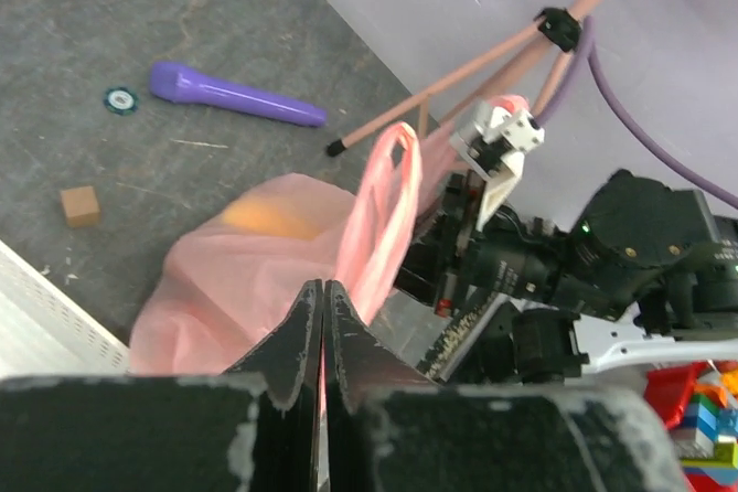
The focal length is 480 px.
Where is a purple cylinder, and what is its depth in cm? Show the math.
Position in the image: (180, 84)
Endpoints: (150, 76), (325, 120)
Size in the image = √((325 - 150)² + (120 - 76)²) = 180 px
Real size ≈ 23.3 cm
Distance from the camera = focal length × real size / size in the image = 480 × 23.3 / 180 = 62.1 cm
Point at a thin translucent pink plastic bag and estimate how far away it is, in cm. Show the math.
Position in the image: (248, 257)
Endpoints: (131, 336), (432, 201)
Size in the image = √((432 - 131)² + (336 - 201)²) = 330 px
Real size ≈ 26.3 cm
Distance from the camera = focal length × real size / size in the image = 480 × 26.3 / 330 = 38.3 cm
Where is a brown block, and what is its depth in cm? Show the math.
Position in the image: (79, 200)
Endpoints: (76, 188), (86, 226)
Size in the image = √((86 - 76)² + (226 - 188)²) = 39 px
Real size ≈ 4.1 cm
Distance from the camera = focal length × real size / size in the image = 480 × 4.1 / 39 = 50.5 cm
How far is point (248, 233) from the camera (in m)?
0.459
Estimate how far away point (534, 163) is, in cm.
78.1
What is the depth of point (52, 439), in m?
0.031
